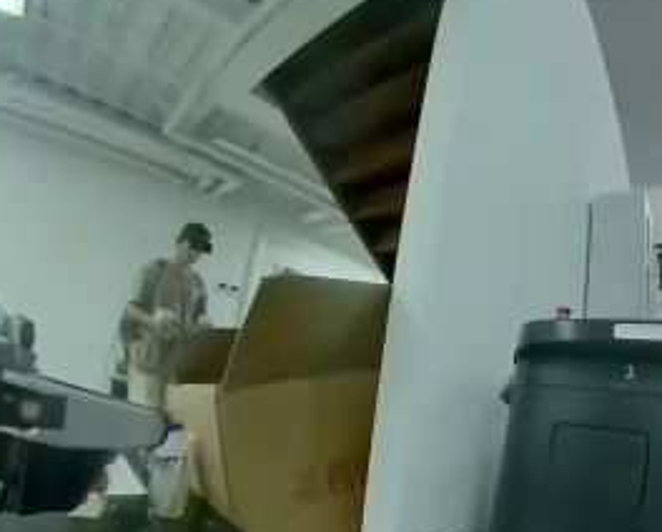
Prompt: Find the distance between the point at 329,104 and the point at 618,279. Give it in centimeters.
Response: ~181 centimeters

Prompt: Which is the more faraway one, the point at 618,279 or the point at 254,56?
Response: the point at 254,56

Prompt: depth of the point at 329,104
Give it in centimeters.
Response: ~221 centimeters

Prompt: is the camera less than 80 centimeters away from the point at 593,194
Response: no

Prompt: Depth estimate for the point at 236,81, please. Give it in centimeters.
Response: ~214 centimeters

